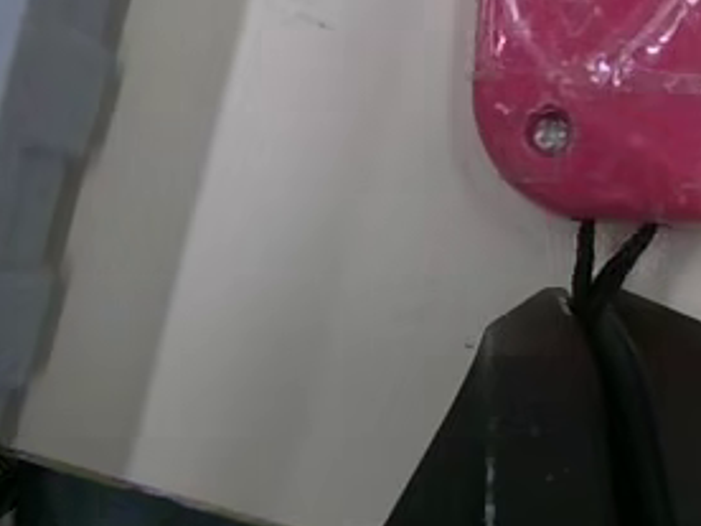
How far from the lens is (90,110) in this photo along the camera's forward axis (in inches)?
4.41

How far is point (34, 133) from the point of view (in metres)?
0.103

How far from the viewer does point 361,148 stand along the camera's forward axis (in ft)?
0.361

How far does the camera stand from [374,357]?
11.0 cm

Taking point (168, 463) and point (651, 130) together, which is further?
point (168, 463)

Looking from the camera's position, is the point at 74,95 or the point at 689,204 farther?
the point at 74,95

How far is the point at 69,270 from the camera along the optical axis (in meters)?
0.118

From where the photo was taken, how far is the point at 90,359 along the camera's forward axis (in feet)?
0.384

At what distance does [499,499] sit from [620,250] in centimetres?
4.7

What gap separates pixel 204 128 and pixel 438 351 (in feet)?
0.118

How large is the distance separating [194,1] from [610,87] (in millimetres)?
51

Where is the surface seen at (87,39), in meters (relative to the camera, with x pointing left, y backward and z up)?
(0.027, -0.107, 0.023)

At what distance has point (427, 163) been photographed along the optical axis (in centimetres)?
10.8

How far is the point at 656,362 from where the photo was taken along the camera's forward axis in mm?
81

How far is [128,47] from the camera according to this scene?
0.383ft

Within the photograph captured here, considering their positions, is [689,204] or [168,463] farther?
[168,463]

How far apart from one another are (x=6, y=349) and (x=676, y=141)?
71 mm

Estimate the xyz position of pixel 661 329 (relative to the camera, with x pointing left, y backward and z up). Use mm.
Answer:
(-28, -88, -6)

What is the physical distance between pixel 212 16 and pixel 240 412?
0.044 m

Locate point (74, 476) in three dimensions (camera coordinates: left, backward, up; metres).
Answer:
(0.032, -0.125, -0.025)

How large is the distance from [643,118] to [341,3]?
3.9 cm
